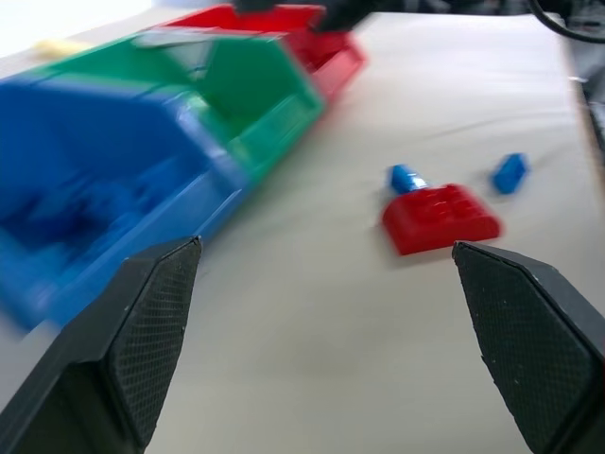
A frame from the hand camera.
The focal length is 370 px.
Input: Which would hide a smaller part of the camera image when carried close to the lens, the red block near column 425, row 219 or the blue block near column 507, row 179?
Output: The blue block.
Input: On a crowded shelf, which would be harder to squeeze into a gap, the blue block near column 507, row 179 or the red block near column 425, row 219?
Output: The red block.
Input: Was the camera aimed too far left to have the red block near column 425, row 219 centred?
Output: Yes.
